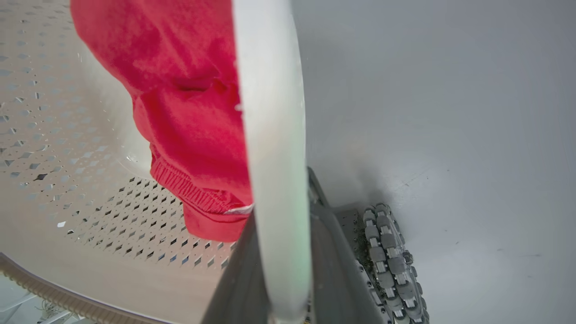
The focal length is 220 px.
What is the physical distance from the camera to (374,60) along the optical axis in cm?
33.7

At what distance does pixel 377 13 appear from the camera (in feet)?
1.02

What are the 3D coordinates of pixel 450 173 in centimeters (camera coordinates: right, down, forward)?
(27.5, 2.2, 36.2)

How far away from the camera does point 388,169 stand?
1.274 feet

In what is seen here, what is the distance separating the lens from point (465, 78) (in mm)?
318

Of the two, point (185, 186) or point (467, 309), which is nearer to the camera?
point (185, 186)

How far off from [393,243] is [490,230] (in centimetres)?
22.3

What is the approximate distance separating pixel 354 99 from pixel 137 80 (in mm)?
301

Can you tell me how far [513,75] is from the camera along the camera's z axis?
301 millimetres

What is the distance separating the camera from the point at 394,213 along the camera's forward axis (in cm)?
41.3

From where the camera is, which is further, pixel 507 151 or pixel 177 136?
pixel 507 151

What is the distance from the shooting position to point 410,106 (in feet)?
1.14

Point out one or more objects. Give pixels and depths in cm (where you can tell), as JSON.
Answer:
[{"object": "roller wheel", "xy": [391, 261], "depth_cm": 29.0}, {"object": "white handle", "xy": [269, 112]}]

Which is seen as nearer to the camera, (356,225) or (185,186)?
(185,186)

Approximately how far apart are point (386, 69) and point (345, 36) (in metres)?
0.08

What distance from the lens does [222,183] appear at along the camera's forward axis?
0.18 meters

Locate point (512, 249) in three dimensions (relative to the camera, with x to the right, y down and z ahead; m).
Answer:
(0.404, 0.159, 0.373)

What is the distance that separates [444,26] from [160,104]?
37.7 centimetres
